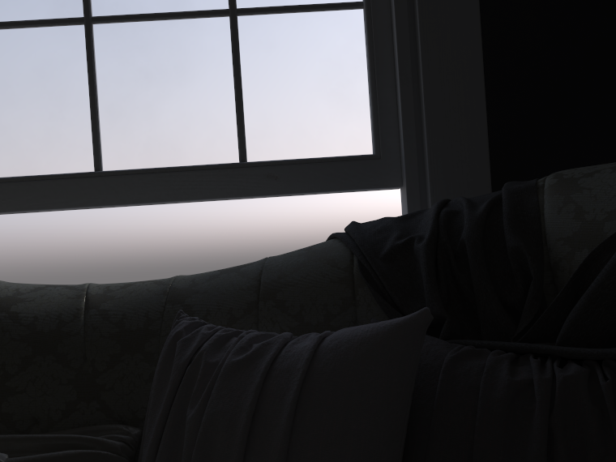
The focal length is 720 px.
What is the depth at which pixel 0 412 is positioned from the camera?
1.42m

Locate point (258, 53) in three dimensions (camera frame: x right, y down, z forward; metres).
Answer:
(-0.15, -0.53, 2.17)

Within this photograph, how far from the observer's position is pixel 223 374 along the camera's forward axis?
1.19m

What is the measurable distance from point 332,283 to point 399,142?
2.52 feet

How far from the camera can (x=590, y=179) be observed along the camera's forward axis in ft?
4.59

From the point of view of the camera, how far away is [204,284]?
5.24 feet

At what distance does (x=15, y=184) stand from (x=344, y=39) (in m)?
1.06

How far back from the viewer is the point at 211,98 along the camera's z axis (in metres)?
2.16

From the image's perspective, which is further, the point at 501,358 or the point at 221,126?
the point at 221,126

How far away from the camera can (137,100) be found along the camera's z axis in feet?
7.07

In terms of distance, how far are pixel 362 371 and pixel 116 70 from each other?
1411 millimetres

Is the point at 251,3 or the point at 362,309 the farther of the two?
the point at 251,3

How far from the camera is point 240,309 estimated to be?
151cm

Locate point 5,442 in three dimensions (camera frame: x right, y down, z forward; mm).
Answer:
(-565, 394, 1319)

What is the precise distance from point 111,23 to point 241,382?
140 cm

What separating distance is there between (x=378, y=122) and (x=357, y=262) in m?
0.74

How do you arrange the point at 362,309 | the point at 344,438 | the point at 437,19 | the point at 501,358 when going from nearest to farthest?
the point at 344,438 → the point at 501,358 → the point at 362,309 → the point at 437,19

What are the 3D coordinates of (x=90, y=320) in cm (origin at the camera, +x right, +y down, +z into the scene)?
(-46, 19, 152)

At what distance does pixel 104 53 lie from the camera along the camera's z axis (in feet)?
7.08

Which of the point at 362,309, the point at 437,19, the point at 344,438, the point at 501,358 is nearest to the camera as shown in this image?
the point at 344,438

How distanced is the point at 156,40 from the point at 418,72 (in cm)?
78

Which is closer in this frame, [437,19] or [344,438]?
[344,438]

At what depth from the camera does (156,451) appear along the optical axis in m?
1.22
